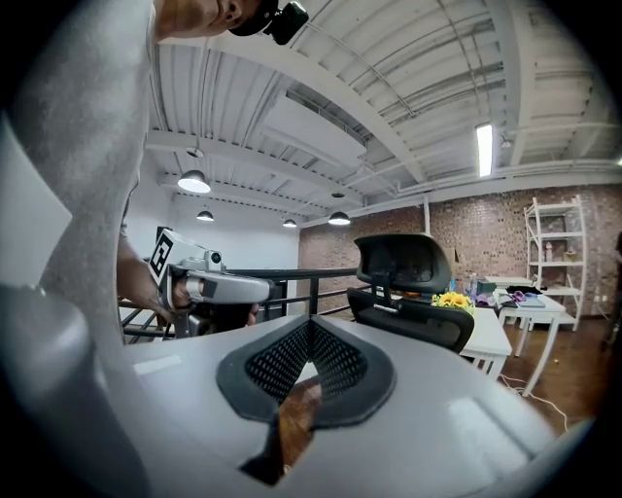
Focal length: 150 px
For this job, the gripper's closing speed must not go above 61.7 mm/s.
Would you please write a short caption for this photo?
Gripper's view of a bright indoor workspace
From where this photo was taken, how far away is the chair near [408, 287]? In feet, please. Leave out the unit.
1.2
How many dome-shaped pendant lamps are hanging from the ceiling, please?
Four pendant lamps
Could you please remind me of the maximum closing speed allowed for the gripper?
The gripper's closing speed must not exceed 61.7 mm/s.
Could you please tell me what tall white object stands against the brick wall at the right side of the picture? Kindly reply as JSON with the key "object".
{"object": "shelving unit"}
